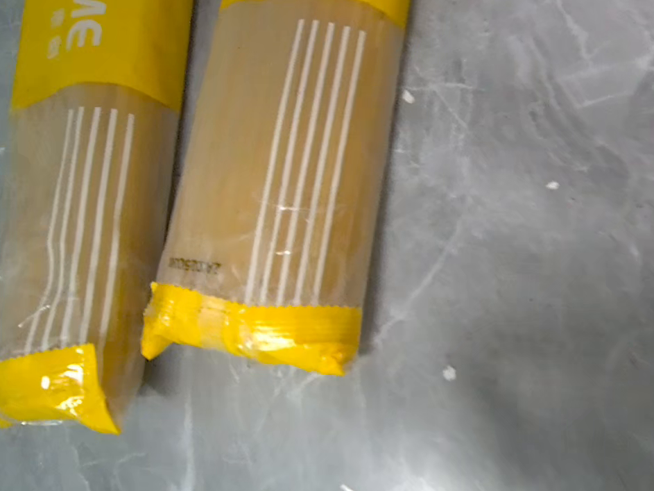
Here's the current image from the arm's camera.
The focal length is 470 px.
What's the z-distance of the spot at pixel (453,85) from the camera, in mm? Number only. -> 182
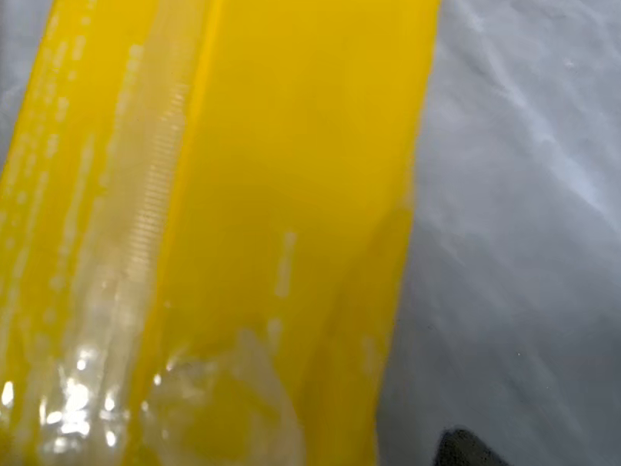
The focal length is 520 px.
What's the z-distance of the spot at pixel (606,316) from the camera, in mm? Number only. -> 129
